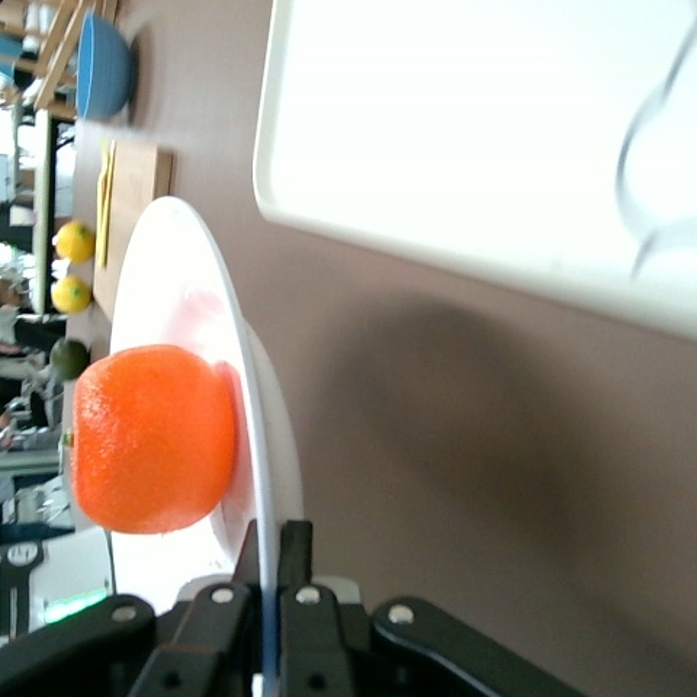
The orange at <153, 453> is approximately 5.7 cm in width.
